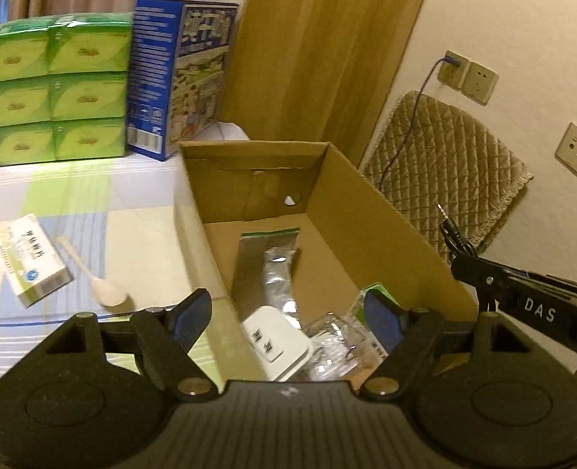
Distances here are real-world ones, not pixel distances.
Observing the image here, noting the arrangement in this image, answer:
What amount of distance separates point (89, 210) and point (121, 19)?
289 mm

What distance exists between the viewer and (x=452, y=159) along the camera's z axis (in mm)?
677

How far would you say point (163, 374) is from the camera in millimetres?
65

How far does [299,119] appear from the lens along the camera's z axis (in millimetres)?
793

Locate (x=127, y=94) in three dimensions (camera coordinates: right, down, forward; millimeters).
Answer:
(-261, -221, 433)

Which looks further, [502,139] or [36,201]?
[502,139]

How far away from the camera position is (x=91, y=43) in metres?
0.338

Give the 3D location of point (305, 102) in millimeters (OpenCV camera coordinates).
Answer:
(43, -333, 764)

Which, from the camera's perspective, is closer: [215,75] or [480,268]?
[480,268]

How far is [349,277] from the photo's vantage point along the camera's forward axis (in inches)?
17.12

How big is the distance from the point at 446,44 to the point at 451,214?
0.456 m

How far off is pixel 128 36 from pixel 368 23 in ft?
1.951

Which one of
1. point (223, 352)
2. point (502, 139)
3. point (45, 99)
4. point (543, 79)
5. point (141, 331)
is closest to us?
point (141, 331)

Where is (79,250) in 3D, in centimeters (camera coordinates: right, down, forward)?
(-26.3, 2.3, 34.2)

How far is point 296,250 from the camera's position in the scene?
0.450 metres

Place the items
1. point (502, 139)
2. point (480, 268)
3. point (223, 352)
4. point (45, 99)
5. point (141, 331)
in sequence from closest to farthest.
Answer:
point (141, 331) → point (480, 268) → point (223, 352) → point (45, 99) → point (502, 139)

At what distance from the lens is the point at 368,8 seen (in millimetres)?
638

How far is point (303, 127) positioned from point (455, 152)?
39.8 centimetres

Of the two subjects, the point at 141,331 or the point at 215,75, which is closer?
the point at 141,331

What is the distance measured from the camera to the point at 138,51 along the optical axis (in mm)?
404

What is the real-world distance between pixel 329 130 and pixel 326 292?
597mm

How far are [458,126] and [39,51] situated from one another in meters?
0.850

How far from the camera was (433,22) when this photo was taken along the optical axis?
0.674 metres
